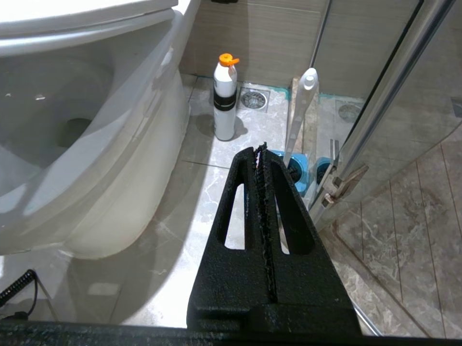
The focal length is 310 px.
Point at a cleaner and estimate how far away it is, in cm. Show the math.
Pixel: (225, 95)
Edges: (213, 96), (236, 97)
Apparent size = sqrt((236 - 213)^2 + (97 - 96)^2) = 23 px
Actual size ≈ 6.1 cm
Depth = focal length * actual size / apparent size = 310 * 6.1 / 23 = 82.2 cm
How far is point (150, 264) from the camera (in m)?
0.732
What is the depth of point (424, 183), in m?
0.851
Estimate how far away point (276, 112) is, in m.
1.010
